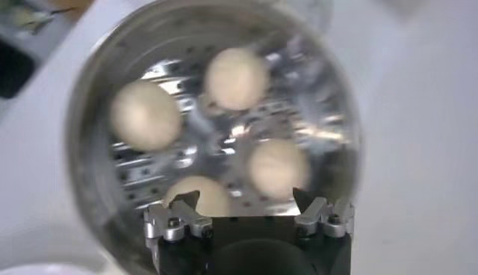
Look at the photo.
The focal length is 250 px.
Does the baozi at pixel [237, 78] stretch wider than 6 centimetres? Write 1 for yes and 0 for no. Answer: 1
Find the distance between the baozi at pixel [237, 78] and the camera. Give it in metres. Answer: Estimated at 0.284 metres.
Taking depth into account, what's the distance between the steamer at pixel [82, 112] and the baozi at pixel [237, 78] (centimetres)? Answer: It comes to 15.8 centimetres.
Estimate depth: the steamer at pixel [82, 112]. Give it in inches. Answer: Around 8.4 inches.
